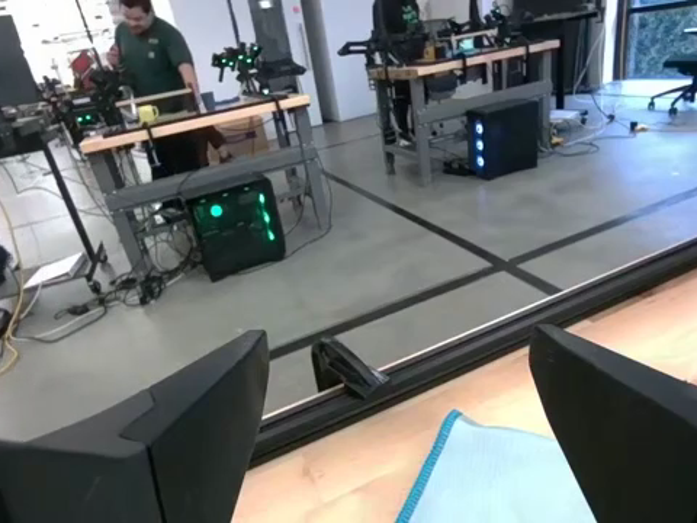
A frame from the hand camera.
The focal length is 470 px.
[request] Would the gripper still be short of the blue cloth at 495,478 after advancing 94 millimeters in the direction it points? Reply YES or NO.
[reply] YES.
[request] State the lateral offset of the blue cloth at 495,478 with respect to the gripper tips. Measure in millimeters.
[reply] 73 millimeters right.
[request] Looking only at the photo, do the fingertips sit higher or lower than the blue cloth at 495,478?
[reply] Higher.
